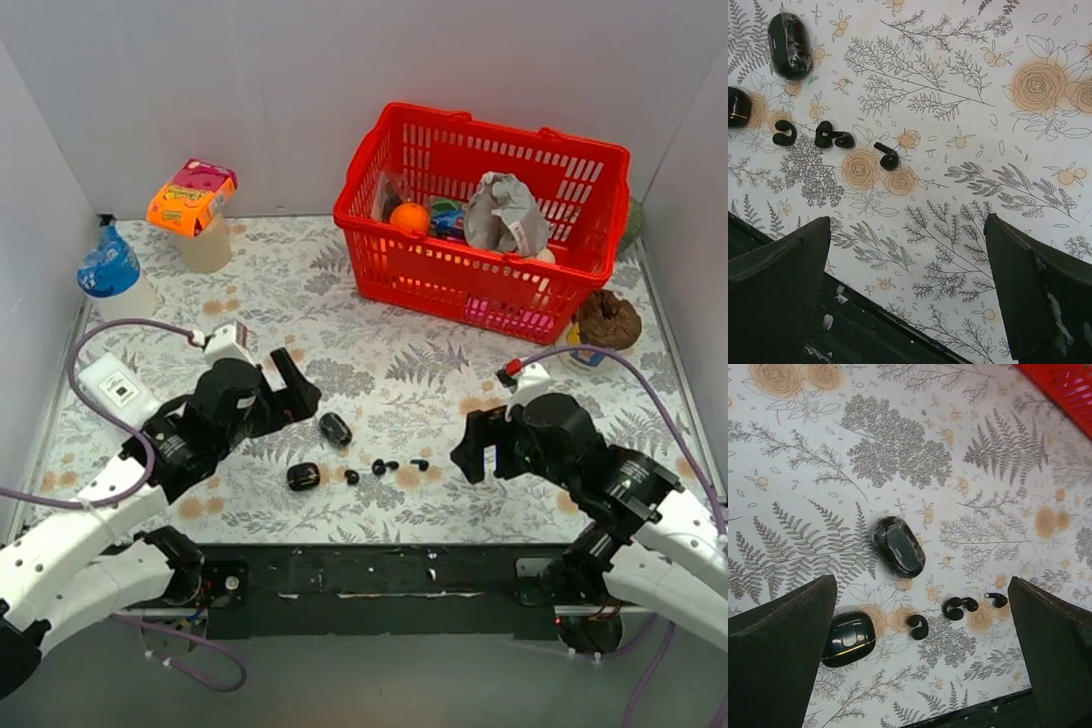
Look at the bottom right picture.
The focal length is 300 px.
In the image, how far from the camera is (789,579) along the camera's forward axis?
0.867ft

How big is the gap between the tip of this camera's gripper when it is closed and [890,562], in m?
0.142

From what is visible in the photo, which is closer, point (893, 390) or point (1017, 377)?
point (893, 390)

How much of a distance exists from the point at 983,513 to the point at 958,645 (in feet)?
0.534

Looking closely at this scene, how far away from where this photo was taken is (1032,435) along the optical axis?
407 mm

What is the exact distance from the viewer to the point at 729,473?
244 mm

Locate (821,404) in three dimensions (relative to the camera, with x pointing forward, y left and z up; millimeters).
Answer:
(276, 81, 130)

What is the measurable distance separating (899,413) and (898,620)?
218 millimetres

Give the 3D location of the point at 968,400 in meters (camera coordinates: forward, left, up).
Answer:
(0.354, -0.070, 0.174)

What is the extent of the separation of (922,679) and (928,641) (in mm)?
43

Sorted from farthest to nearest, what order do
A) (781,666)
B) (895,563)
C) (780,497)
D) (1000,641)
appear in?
(1000,641) > (895,563) > (780,497) > (781,666)

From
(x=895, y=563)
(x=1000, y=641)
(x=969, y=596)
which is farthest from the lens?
(x=1000, y=641)

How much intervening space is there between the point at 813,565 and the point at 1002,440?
0.280m

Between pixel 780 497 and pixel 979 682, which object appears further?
pixel 979 682

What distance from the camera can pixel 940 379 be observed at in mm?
336

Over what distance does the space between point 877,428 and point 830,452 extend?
56 millimetres

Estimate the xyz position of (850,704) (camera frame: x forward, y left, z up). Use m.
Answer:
(0.289, 0.058, -0.154)

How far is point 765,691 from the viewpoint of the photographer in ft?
0.288

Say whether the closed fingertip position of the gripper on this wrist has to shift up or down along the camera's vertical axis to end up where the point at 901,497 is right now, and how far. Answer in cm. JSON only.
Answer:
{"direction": "up", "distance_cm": 7.1}

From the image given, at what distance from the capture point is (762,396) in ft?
0.834

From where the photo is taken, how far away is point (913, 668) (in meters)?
0.321

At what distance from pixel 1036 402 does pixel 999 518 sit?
182 millimetres

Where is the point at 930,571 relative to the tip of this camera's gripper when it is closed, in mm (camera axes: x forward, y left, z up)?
(182, -17, -9)

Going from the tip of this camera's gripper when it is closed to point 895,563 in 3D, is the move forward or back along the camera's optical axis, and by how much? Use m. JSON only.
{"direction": "forward", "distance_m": 0.137}

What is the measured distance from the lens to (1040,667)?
0.354 feet

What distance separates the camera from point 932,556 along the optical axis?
0.331m

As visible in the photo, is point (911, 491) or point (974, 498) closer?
point (911, 491)
